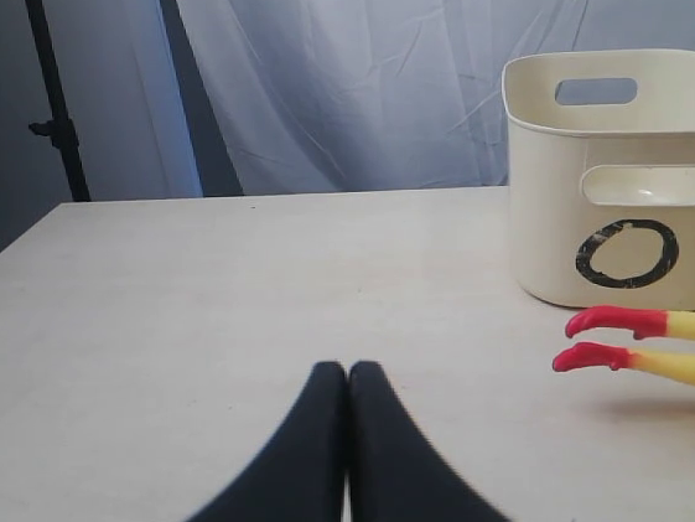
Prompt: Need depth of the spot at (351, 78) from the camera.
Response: 82.1 cm.

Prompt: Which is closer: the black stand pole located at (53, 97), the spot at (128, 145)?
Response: The black stand pole located at (53, 97).

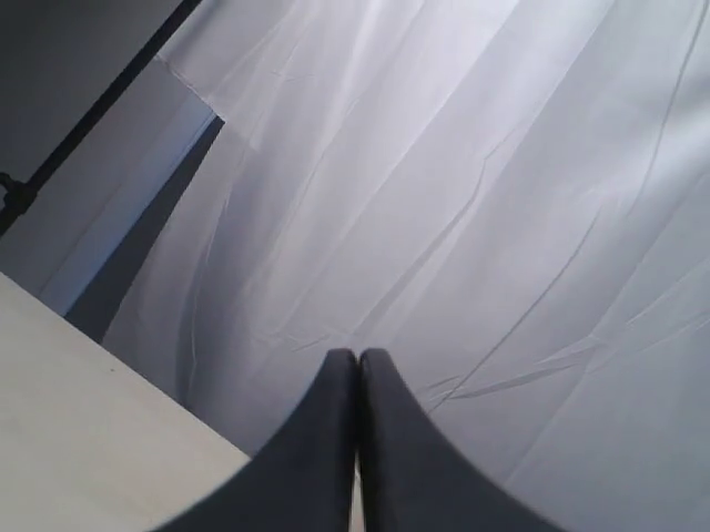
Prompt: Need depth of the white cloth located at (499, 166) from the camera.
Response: 81.6 cm.

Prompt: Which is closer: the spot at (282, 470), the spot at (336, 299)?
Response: The spot at (282, 470).

